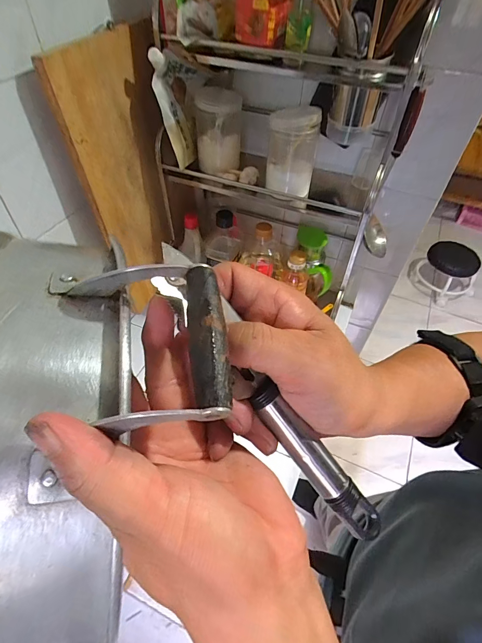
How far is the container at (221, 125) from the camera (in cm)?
63.9
